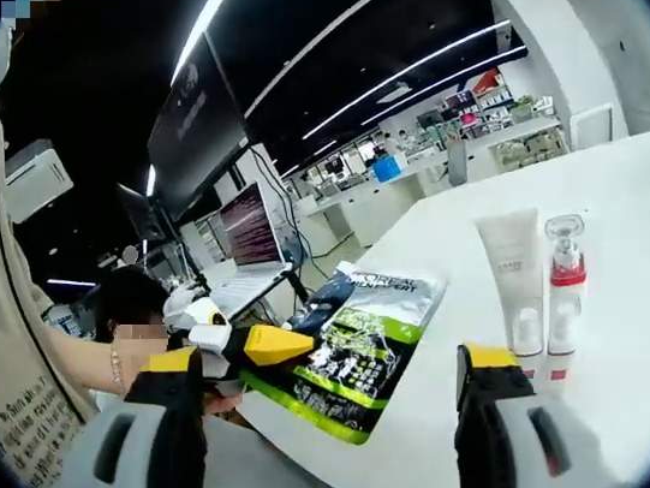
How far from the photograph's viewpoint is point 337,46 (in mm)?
2505

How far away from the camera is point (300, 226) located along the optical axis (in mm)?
3716

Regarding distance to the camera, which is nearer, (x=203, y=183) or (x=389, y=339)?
(x=389, y=339)

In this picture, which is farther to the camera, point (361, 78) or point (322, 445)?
point (361, 78)

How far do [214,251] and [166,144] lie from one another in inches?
166.37

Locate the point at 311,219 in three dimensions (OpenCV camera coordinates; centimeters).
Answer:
(-19.6, -36.4, 371.7)

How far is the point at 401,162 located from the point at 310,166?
272.2 cm

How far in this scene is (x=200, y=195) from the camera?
67.9 cm

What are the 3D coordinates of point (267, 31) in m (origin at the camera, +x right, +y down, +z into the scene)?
(-0.604, -2.165, 1.856)

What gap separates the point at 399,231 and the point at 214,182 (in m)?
0.652

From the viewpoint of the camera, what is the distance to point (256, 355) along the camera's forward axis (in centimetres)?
16.2

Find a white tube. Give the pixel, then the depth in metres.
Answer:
[514,278], 0.176 metres

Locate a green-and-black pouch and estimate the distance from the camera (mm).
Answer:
(362, 347), 156 mm

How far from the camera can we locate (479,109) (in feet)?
11.800

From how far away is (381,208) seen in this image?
2.802 meters

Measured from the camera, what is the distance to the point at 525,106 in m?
2.476

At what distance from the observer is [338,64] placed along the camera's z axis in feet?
9.705

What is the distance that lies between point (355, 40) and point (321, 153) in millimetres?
3014

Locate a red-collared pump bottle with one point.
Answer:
[564, 284]

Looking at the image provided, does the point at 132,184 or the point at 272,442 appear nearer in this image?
the point at 272,442
